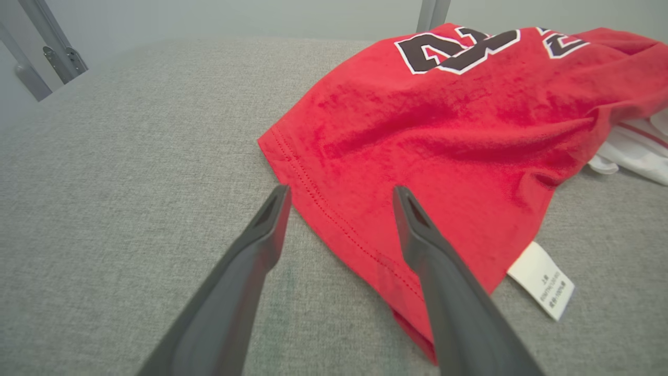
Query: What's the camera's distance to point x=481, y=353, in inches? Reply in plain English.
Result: From where the picture was taken, point x=481, y=353 is about 2.0 inches away.
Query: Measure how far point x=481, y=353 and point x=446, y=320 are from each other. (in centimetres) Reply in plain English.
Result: Straight-line distance, point x=481, y=353 to point x=446, y=320: 1.0 centimetres.
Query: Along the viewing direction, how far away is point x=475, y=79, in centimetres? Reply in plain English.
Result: Point x=475, y=79 is at a depth of 18.0 centimetres.
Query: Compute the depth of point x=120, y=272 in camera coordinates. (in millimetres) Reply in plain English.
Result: Point x=120, y=272 lies at roughly 132 millimetres from the camera.
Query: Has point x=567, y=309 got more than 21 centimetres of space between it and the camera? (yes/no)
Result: no
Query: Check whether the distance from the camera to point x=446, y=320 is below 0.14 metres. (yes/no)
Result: yes
